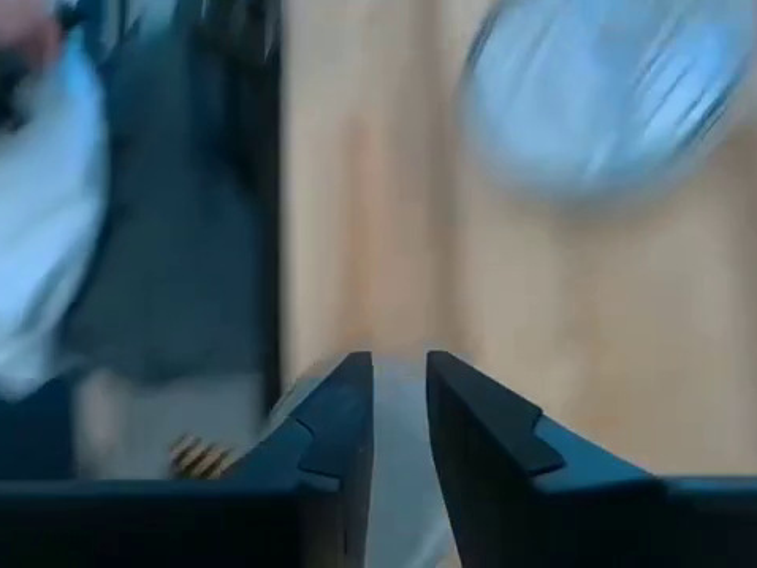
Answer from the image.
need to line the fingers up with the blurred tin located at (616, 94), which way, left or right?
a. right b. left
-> a. right
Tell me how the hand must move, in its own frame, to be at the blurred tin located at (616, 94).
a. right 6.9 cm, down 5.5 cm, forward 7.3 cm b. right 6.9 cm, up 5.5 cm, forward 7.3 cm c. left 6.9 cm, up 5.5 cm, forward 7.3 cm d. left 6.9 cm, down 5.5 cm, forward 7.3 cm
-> b. right 6.9 cm, up 5.5 cm, forward 7.3 cm
